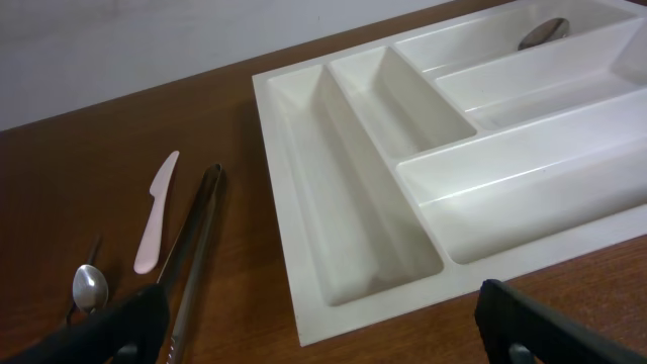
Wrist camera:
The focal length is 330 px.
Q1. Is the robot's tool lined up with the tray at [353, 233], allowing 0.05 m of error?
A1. no

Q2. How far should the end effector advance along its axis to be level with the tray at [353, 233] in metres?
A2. 0.155

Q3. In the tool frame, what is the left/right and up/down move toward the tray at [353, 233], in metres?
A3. 0.024 to the right / 0.085 down

